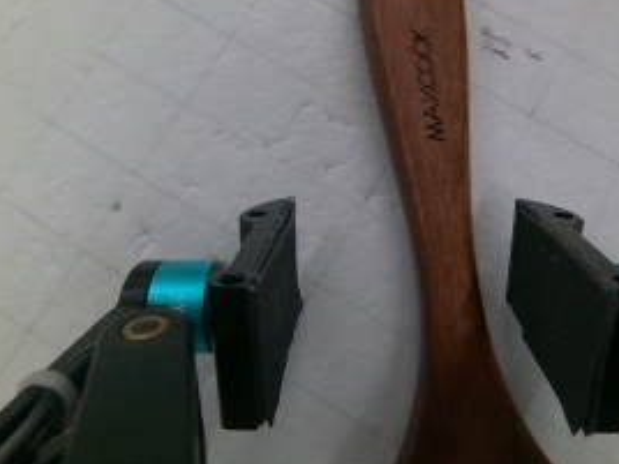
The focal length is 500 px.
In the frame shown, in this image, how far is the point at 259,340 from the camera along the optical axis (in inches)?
2.79

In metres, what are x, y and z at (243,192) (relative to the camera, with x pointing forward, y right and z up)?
(0.115, -0.014, 0.009)

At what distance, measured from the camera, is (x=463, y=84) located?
0.10m

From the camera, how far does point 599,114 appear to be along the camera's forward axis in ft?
0.36

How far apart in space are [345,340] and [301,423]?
1.9 centimetres

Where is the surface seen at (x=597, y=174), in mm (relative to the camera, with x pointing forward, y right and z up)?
(109, 66, 13)

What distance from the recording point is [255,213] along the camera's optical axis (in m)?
0.09

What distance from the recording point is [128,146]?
0.12m

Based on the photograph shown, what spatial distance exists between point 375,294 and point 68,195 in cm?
7.2

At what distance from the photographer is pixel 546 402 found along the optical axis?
4.07 inches

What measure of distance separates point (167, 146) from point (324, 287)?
0.158 ft

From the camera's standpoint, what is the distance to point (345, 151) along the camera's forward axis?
11.4cm

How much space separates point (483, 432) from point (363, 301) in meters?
0.04

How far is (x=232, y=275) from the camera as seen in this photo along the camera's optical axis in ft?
0.23

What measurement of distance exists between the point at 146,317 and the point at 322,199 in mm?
53

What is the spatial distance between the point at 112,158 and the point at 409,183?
0.07 meters

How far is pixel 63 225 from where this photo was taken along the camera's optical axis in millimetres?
117

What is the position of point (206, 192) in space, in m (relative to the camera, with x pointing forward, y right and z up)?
(0.115, -0.023, 0.009)
